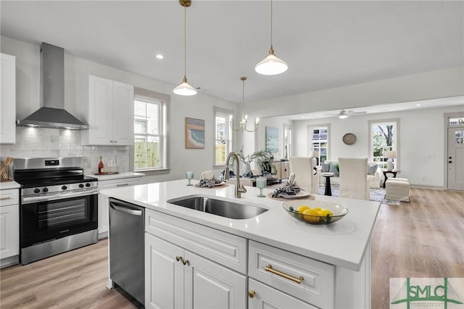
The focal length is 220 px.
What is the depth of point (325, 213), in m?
1.081
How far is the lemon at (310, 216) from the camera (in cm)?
109.4
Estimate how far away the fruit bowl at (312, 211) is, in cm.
114.5
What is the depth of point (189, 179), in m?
2.357
